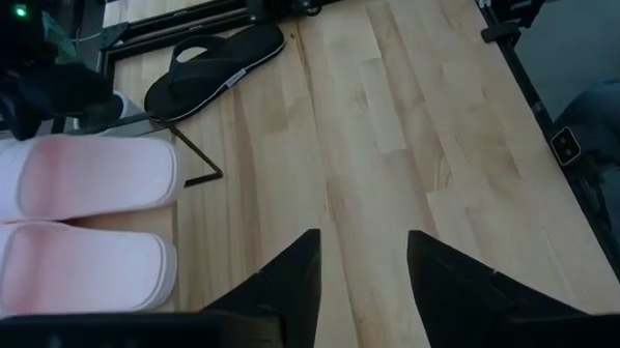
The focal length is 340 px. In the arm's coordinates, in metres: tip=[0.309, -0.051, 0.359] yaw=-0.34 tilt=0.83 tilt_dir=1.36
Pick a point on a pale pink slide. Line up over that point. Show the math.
Pale pink slide: pixel (73, 176)
Going straight down, the gripper lands at: (383, 331)
Offset right in the picture: about -0.329 m
Offset up in the picture: about 0.150 m
Picture right, in the arm's axes = (cos(yaw), sin(yaw)) = (cos(-0.34), sin(-0.34)) = (0.943, -0.333)
Picture up, in the arm's axes = (-sin(yaw), cos(yaw)) = (0.333, 0.943)
Move = offset right * picture right + offset up * picture up = -0.329 * (0.943, -0.333) + 0.150 * (0.333, 0.943) = (-0.260, 0.251) m
New position = tip + move = (0.309, -0.051) + (-0.260, 0.251) = (0.049, 0.200) m
Length of the move = sqrt((-0.260)^2 + 0.251^2) = 0.361 m
Lined up to begin with (within 0.02 m)? 0.361 >= 0.02, so no
